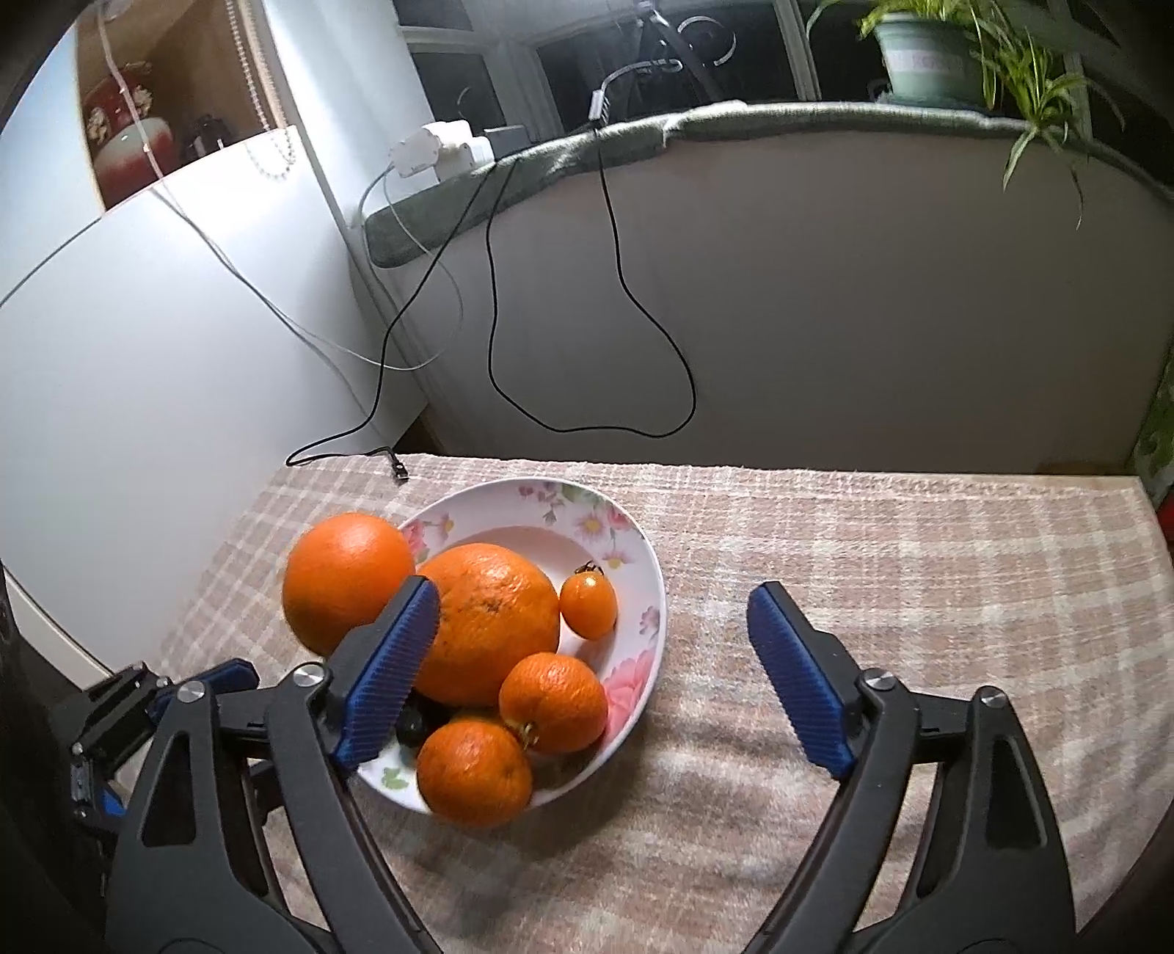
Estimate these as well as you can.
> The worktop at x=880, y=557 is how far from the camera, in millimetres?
187 millimetres
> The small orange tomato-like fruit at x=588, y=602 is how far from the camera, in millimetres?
180 millimetres
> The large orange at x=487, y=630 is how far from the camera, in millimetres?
156 millimetres
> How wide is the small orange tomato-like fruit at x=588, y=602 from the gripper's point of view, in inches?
1.0 inches
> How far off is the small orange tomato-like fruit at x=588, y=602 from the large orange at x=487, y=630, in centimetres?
4.5 centimetres
